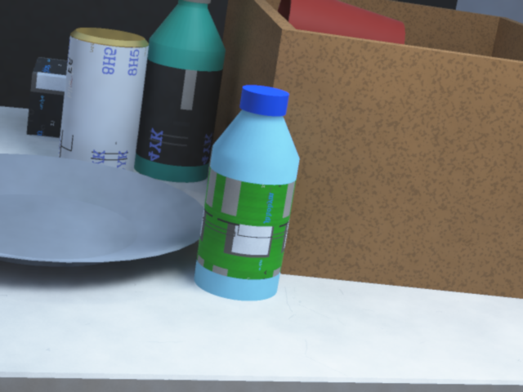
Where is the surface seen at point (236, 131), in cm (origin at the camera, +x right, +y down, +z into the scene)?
(-1.6, -4.1, 63.2)

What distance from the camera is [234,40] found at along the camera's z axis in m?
0.934

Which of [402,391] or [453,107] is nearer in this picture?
[402,391]

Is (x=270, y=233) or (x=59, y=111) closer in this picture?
(x=270, y=233)

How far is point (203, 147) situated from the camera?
2.927ft

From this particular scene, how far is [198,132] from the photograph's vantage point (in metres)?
0.882

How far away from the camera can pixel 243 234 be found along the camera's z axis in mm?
635

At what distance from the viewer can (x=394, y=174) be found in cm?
69.4

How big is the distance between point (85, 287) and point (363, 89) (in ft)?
0.739

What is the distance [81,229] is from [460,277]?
0.904 ft

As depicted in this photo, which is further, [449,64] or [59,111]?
[59,111]

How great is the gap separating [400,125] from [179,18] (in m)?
0.266

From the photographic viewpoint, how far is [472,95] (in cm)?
68.4

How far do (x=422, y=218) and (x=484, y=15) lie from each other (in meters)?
0.434

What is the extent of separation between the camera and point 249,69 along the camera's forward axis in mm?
801

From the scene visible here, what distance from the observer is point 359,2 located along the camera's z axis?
1.047 m

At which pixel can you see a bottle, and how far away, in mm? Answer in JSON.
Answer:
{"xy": [248, 200], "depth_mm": 629}

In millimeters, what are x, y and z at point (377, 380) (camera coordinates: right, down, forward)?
(66, 105, 568)
